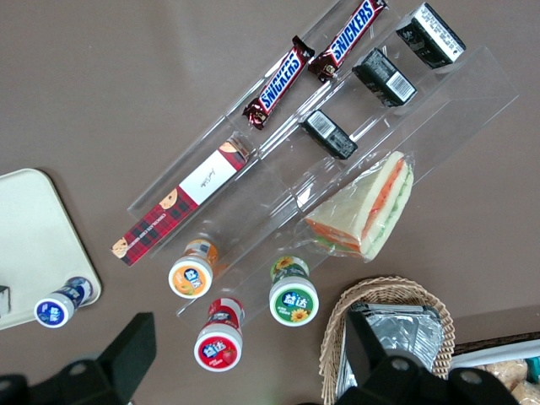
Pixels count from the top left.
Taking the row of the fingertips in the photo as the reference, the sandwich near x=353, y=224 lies above it.
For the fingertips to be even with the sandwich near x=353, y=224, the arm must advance 16.7 cm.
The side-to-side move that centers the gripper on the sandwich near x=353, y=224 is 8.7 cm to the right.
